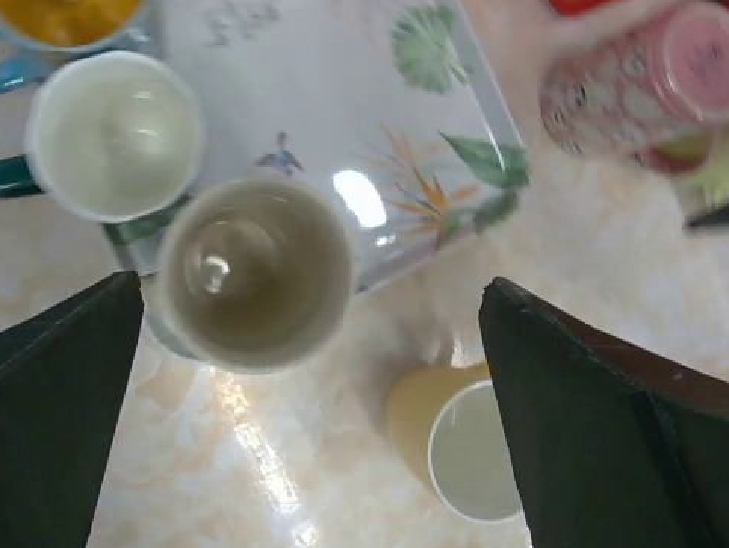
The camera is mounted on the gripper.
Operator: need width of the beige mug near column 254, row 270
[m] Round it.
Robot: 0.09 m
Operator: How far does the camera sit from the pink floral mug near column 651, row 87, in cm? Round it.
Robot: 37 cm
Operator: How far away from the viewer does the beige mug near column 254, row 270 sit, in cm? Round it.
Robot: 40 cm
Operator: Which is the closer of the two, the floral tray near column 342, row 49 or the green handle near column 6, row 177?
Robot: the green handle
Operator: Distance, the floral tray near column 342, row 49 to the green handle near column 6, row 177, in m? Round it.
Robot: 0.25 m
